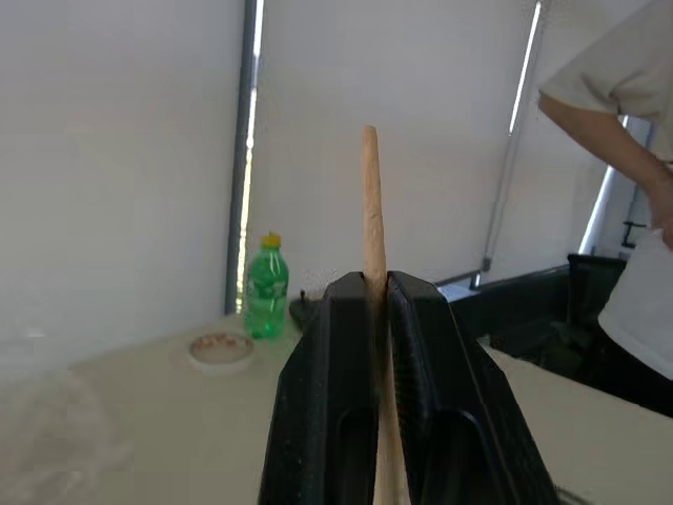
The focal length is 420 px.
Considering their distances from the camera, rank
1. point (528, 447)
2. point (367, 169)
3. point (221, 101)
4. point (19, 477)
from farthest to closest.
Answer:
point (221, 101)
point (19, 477)
point (367, 169)
point (528, 447)

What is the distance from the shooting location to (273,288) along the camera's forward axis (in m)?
0.65

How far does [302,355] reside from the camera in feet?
0.22

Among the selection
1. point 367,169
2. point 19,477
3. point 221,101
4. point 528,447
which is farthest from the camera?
point 221,101

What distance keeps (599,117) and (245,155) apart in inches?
24.80

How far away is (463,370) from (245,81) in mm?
783

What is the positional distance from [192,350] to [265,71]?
1.675ft

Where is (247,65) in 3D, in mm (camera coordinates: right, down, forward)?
(-161, -340, 743)

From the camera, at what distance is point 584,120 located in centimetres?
72.2

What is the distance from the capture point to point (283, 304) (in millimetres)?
675

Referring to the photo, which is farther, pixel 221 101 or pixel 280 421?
pixel 221 101

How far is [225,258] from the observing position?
79.1cm

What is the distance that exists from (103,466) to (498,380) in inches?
15.85

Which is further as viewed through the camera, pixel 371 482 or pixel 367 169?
pixel 367 169

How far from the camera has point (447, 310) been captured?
0.243 ft

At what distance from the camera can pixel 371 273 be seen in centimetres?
9.5

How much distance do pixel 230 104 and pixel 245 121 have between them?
0.04m

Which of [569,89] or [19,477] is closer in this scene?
[19,477]

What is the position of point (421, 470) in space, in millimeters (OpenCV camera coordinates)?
(13, 33, 64)

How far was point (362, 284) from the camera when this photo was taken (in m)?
0.09

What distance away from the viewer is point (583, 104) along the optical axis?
718 mm

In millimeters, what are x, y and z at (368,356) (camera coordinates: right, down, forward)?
(5, 16, 64)

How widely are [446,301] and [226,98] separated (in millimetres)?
736
